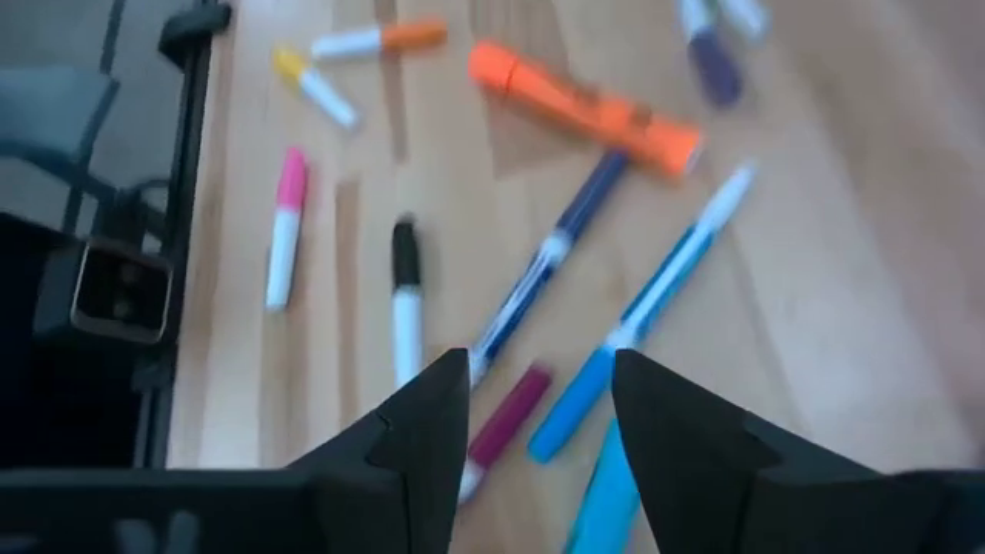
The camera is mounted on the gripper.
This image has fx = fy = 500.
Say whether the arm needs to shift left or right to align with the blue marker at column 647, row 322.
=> Right
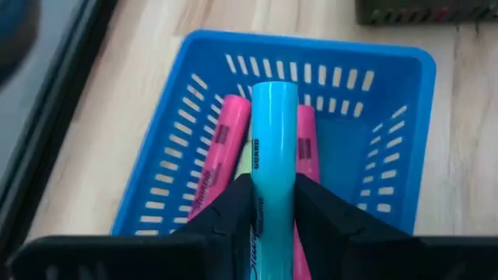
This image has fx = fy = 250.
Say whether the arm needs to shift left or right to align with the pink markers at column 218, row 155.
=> Left
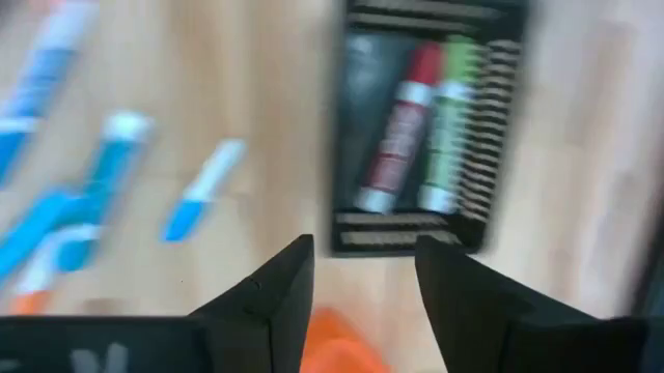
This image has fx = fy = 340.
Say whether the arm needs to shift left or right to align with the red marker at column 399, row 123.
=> Right
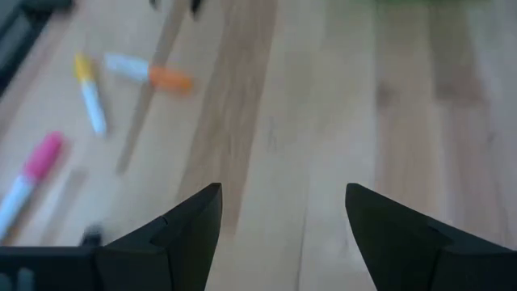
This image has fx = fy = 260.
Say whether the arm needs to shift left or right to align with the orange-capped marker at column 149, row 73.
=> Left
